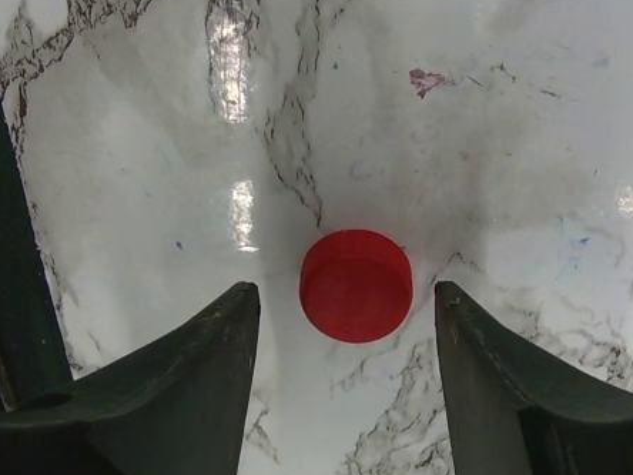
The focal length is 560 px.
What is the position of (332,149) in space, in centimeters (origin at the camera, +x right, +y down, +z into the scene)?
(0.4, -2.3, 14.6)

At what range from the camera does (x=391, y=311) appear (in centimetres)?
15.1

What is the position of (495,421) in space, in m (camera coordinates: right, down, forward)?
(0.025, 0.026, 0.076)

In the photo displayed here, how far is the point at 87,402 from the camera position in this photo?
0.077 m

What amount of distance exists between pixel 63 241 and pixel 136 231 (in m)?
0.022

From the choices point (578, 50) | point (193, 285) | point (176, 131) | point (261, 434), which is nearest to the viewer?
point (578, 50)

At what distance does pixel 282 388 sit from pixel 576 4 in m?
0.141

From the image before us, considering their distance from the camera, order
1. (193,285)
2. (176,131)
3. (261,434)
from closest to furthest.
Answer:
1. (176,131)
2. (193,285)
3. (261,434)

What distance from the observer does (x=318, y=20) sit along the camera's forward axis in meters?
0.132

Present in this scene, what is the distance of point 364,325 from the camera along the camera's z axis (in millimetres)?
154

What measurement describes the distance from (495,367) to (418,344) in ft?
0.292

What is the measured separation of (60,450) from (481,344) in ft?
0.215

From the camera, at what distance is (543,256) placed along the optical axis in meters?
0.155

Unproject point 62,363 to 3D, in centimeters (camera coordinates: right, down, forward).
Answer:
(-8.3, 4.1, 19.2)

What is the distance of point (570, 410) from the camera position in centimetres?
6.3

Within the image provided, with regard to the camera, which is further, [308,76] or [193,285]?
[193,285]

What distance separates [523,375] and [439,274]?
81mm

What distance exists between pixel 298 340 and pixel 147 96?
84 millimetres

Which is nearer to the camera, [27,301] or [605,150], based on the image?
[605,150]

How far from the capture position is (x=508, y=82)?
13.4cm

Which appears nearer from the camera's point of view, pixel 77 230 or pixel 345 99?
pixel 345 99

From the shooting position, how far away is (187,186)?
0.156 metres

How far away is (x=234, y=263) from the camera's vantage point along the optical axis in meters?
0.166
